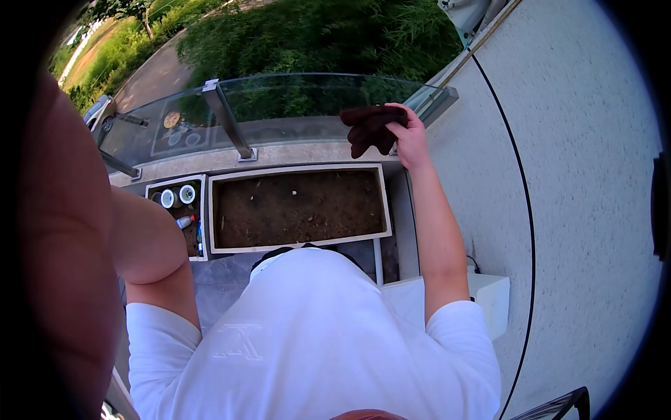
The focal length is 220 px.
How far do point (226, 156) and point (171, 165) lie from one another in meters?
0.377

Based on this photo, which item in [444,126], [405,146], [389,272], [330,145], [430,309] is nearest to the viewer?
[430,309]

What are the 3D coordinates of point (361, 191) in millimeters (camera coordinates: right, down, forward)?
(120, -100, 1318)

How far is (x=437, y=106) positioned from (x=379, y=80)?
1.621m

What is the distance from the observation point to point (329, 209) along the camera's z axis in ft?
4.207

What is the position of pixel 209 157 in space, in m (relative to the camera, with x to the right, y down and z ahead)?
(-0.750, -0.285, 1.035)

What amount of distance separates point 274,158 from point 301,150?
0.154 m

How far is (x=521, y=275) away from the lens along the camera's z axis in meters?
0.527

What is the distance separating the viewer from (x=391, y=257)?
160.9 cm

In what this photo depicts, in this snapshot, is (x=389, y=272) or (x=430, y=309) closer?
(x=430, y=309)

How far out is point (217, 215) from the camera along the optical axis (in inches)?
45.39

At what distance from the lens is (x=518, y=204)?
0.554m

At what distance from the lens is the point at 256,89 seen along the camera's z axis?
227.3 centimetres

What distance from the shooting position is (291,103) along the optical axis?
2.312 m

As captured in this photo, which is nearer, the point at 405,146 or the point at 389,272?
the point at 405,146

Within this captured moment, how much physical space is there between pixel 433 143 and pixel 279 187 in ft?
2.969

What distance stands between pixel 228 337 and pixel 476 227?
0.916 meters

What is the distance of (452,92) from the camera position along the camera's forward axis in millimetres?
669

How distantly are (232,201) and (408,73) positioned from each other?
6.804 ft

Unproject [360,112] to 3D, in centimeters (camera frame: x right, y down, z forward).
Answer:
(3.6, -18.3, 38.3)

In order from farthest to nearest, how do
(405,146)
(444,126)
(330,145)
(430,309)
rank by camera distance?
(330,145)
(444,126)
(405,146)
(430,309)

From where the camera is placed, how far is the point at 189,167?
102.9 centimetres
